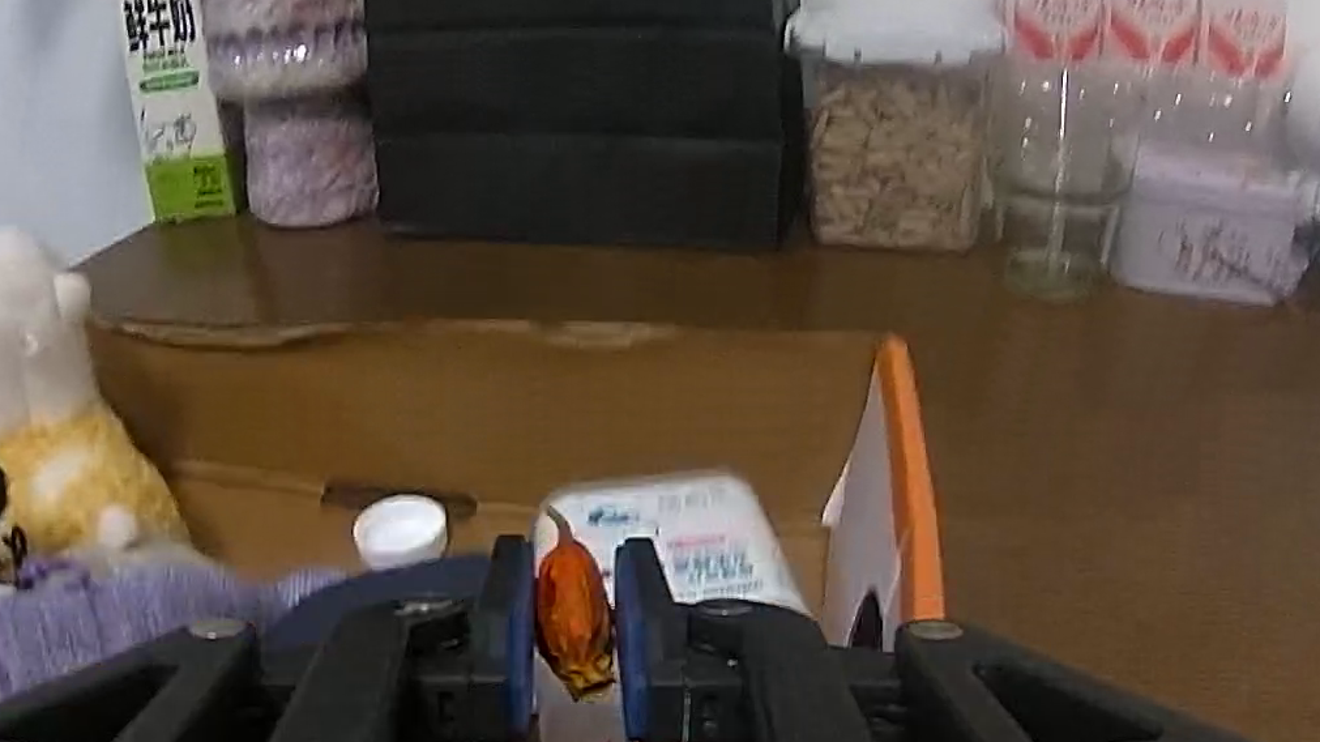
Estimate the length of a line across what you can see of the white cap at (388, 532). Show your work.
Physical size ≈ 3.1 cm
Opposite edges: (354, 539), (446, 522)
Apparent size = sqrt((446 - 354)^2 + (539 - 522)^2) = 94 px
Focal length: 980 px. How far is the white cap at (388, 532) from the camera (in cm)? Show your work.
Depth = focal length * physical size / apparent size = 980 * 3.1 / 94 = 32.3 cm
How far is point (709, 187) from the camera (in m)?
0.533
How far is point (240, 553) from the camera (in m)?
0.315
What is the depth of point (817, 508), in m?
0.296
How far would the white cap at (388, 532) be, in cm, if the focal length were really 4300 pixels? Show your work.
Depth = focal length * physical size / apparent size = 4300 * 3.1 / 94 = 141.8 cm
